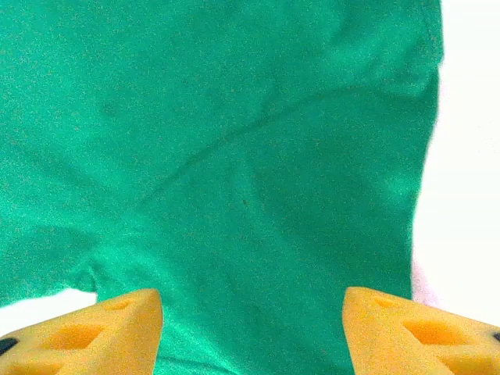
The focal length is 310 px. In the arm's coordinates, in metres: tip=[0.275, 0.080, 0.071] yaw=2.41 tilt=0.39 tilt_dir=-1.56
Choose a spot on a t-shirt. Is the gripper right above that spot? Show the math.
T-shirt: at (217, 154)
Spot straight below the gripper: (283, 239)
Gap right in the picture ≈ -0.033 m
Gap up in the picture ≈ 0.041 m
Picture right, in the arm's axes = (cos(yaw), sin(yaw)) = (cos(2.41), sin(2.41)) = (-0.744, 0.668)
Picture up, in the arm's axes = (-sin(yaw), cos(yaw)) = (-0.668, -0.744)
Move = gap right × picture right + gap up × picture up = -0.033 × (-0.744, 0.668) + 0.041 × (-0.668, -0.744) = (-0.003, -0.053) m
Target = tip + move = (0.275, 0.080) + (-0.003, -0.053) = (0.272, 0.027) m
Distance to move = √((-0.003)² + (-0.053)²) = 0.053 m
Lined up (within 0.02 m)? 0.053 ≥ 0.02, so no
